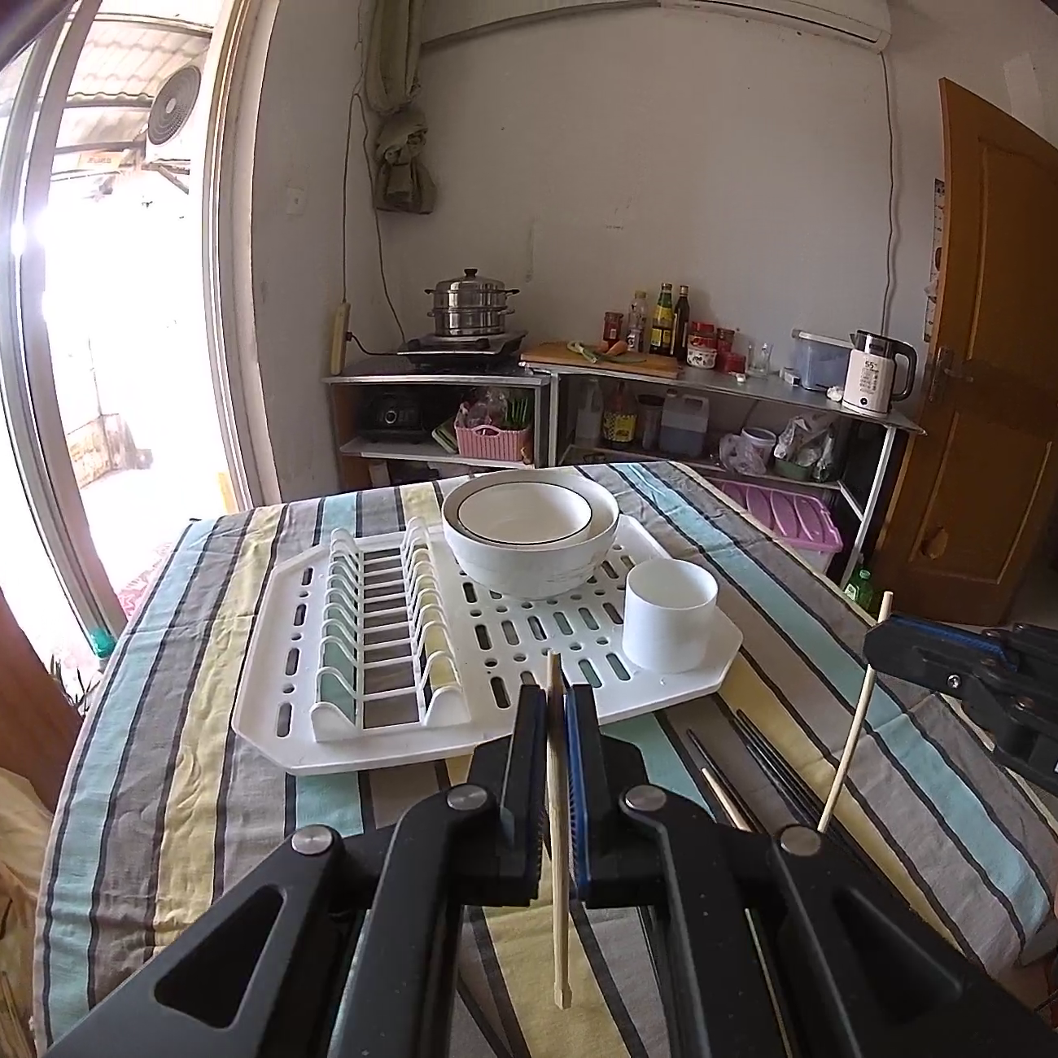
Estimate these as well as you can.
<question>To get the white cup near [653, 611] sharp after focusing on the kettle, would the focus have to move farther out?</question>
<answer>No</answer>
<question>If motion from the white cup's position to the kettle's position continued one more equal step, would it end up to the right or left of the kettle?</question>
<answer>Right</answer>
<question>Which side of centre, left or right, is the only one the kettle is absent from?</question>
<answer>Left</answer>
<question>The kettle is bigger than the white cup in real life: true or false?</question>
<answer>True</answer>
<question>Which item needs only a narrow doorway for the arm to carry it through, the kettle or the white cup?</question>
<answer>The white cup</answer>
